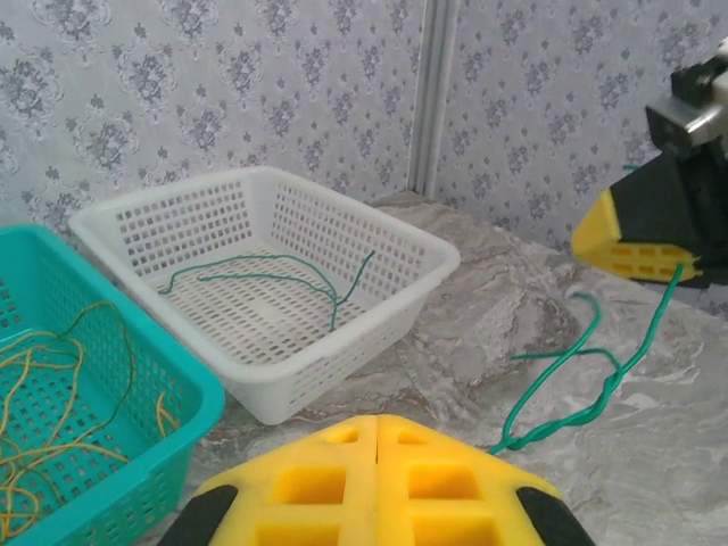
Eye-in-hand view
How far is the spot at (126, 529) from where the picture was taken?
about 0.270m
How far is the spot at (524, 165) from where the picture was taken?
about 0.748m
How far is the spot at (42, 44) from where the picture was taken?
about 0.411m
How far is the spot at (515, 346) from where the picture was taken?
about 0.489m
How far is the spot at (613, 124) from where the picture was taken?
about 0.632m
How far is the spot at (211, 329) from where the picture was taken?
about 0.473m
